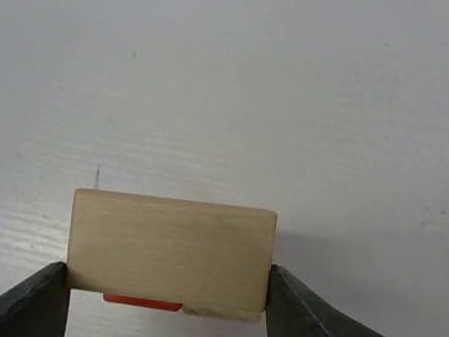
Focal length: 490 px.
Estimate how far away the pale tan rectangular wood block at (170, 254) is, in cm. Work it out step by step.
Real size: about 5.9 cm
Edge pixels: (69, 242), (270, 267)
Size in pixels = sqrt((270 - 69)^2 + (267 - 242)^2) = 203 px
Distance = focal length * real size / size in pixels = 490 * 5.9 / 203 = 14.2 cm
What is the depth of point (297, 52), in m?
0.247
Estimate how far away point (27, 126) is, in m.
0.255
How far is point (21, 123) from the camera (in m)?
0.256
